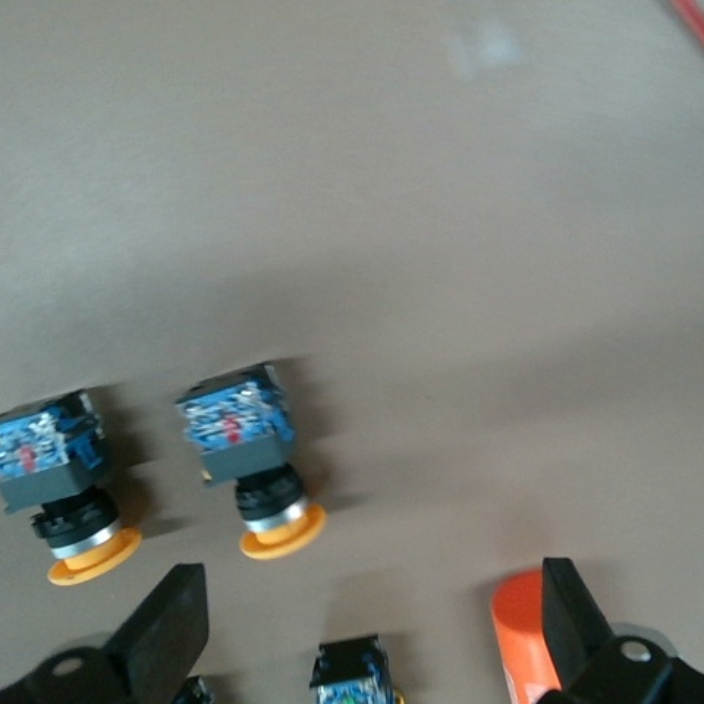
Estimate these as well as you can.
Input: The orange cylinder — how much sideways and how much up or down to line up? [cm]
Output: right 6.3 cm / down 8.7 cm
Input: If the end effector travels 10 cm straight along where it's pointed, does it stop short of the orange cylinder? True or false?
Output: false
